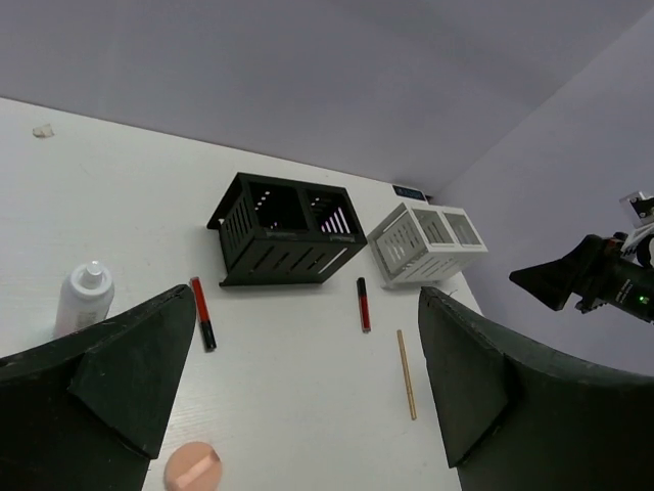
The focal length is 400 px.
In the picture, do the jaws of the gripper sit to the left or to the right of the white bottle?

right

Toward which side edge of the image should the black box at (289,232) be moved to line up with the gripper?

right

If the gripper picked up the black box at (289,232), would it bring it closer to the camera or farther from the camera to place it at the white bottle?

closer

